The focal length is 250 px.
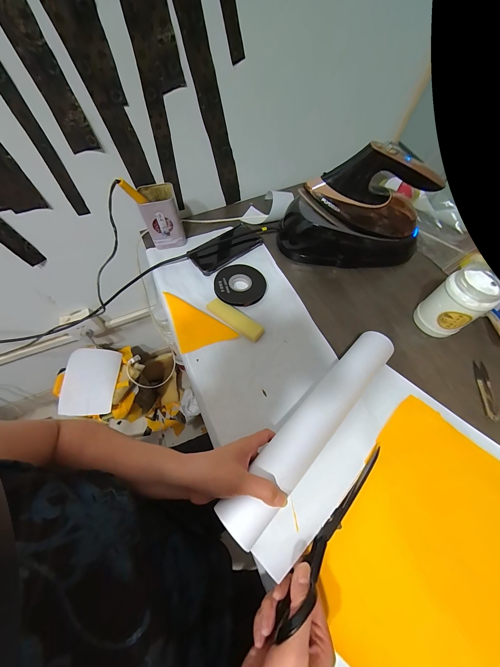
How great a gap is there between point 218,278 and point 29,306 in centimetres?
57.0

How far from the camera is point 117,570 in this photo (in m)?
0.214

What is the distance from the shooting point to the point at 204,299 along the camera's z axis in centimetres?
50.0

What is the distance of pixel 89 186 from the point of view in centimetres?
51.9

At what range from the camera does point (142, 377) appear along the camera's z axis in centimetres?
100.5

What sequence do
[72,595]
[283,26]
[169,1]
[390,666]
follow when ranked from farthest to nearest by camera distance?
[283,26] → [169,1] → [390,666] → [72,595]

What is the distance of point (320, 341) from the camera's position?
45.9 centimetres

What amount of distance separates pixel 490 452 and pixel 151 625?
0.479 meters

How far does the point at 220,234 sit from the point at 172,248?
11.8 centimetres

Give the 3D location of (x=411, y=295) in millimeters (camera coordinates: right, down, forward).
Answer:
(341, -79, 517)

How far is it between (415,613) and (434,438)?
21.0 centimetres

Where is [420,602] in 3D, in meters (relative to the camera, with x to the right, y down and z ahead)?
(0.201, 0.317, 0.289)

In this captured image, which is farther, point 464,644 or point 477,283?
point 477,283

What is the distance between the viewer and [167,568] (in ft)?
0.931

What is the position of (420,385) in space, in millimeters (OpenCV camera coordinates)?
(296, 90, 427)

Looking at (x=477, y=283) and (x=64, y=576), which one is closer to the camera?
(x=64, y=576)

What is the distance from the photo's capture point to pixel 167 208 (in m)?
0.498

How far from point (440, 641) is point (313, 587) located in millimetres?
177

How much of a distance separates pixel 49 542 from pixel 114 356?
783mm

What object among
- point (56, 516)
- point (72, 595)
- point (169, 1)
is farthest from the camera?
point (169, 1)

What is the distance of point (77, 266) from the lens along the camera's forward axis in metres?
0.633

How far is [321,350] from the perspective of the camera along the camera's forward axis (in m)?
0.448

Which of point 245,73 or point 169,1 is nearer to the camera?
point 169,1
